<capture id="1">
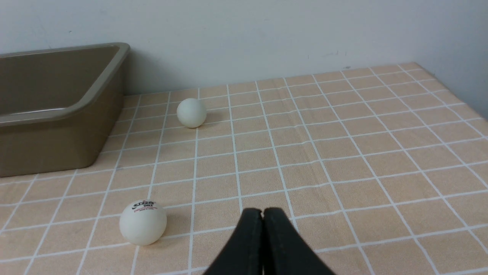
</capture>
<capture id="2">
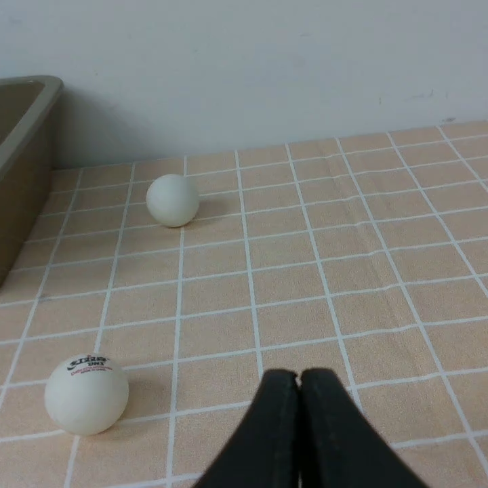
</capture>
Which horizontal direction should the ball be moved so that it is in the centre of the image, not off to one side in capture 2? Right.
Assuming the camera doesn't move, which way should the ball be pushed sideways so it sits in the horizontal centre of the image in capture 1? Right.
